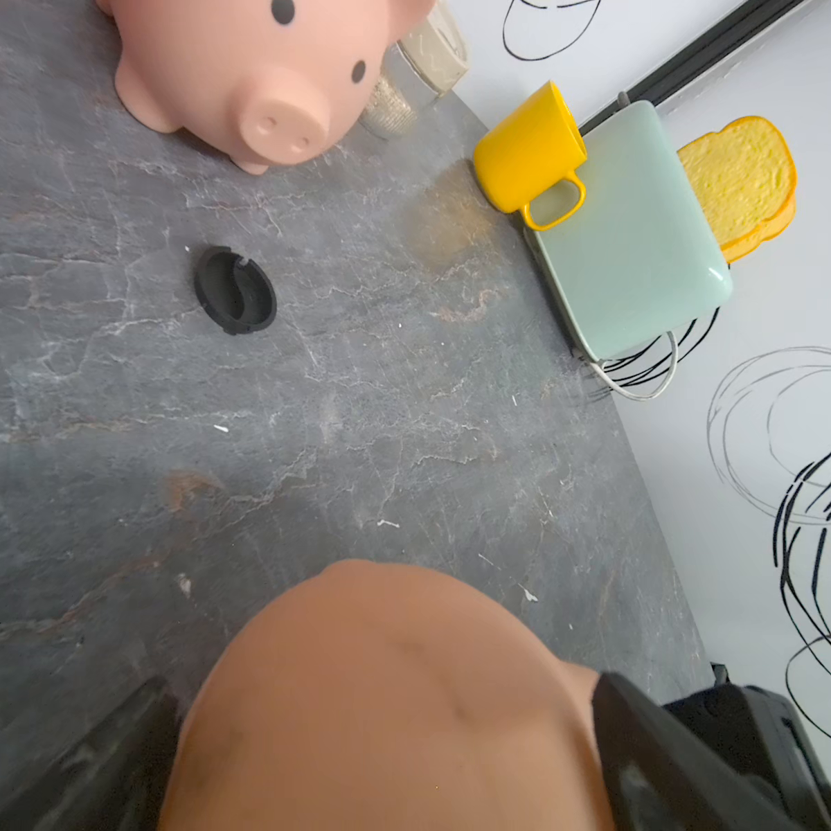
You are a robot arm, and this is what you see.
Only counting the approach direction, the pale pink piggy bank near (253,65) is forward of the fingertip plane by 5.1 inches.
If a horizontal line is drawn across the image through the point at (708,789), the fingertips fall above it.
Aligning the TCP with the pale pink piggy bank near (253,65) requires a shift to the left.
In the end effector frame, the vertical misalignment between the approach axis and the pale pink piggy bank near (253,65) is 4.6 inches up.
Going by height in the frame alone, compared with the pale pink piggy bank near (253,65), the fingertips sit lower.
